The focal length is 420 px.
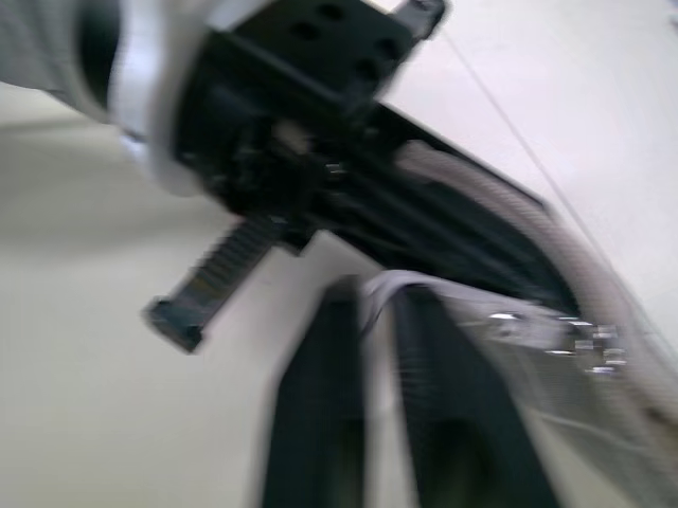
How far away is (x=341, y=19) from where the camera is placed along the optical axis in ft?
0.313

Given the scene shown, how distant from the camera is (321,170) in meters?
0.098

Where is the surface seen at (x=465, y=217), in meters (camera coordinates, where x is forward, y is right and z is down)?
(0.094, 0.030, -0.008)

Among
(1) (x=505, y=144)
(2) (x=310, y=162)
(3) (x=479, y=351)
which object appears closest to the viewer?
(3) (x=479, y=351)

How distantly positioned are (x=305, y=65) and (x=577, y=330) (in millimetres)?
79

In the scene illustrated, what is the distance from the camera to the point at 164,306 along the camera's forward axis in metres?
0.090

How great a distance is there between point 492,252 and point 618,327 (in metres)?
0.029

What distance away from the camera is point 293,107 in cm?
8.9

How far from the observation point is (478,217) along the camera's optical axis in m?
0.095

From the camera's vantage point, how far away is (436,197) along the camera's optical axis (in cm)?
9.5

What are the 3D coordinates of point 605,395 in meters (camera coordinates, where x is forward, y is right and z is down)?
(0.083, 0.054, 0.028)

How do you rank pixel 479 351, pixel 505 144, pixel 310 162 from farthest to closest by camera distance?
pixel 505 144 → pixel 310 162 → pixel 479 351

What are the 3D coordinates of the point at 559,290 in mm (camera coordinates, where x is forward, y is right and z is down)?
(90, 49, 8)

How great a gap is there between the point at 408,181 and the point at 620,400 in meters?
0.062

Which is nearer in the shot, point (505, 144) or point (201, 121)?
point (201, 121)

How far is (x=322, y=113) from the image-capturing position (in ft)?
0.287

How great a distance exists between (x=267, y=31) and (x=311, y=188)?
3.5cm

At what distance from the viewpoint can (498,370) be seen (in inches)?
2.57

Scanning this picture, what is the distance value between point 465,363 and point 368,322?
19 millimetres

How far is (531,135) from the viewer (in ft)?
0.951

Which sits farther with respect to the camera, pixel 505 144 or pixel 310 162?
pixel 505 144

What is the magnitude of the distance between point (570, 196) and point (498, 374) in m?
0.249

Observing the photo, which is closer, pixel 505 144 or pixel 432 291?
pixel 432 291
